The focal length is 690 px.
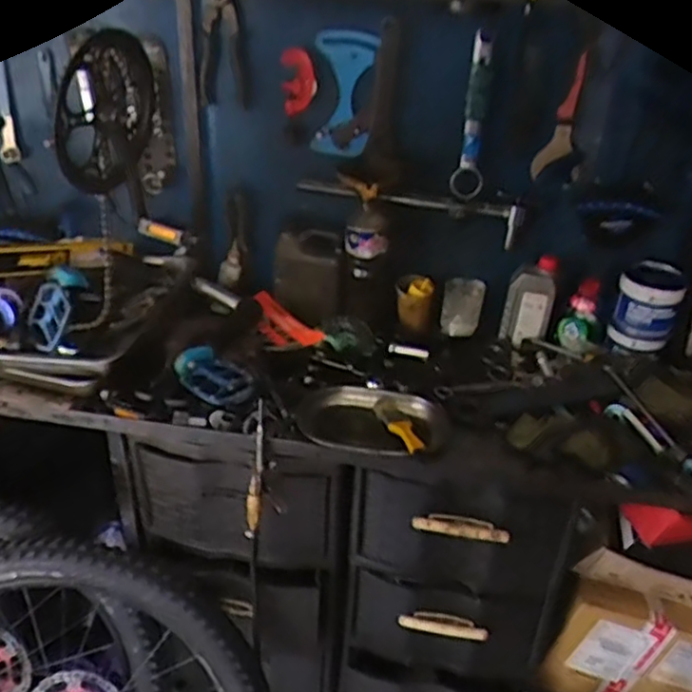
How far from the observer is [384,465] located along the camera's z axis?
100.3 cm

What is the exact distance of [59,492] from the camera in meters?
1.635

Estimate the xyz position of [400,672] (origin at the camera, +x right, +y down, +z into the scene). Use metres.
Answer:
(0.097, 0.579, 1.221)

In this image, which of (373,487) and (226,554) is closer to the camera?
(373,487)

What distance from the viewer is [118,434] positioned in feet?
3.499

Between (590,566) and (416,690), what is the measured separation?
1.233 ft

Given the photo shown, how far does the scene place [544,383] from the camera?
115.1cm

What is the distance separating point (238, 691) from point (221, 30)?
1.054 metres

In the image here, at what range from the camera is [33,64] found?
3.883 feet

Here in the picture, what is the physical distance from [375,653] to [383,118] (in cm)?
92.0

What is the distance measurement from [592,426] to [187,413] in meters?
0.609

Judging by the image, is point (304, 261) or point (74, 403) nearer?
point (74, 403)

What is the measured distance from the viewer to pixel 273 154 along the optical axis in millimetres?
1189

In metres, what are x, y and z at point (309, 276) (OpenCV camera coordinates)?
(-0.065, -0.124, 1.224)

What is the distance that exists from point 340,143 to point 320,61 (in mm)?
131

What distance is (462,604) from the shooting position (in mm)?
1116

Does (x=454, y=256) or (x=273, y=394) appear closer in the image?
(x=273, y=394)

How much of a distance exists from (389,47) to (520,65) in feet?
0.661

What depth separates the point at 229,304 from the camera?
1234mm

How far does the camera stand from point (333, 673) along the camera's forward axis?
1.271 metres

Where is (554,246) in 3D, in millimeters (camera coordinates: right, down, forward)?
(361, -172, 1191)
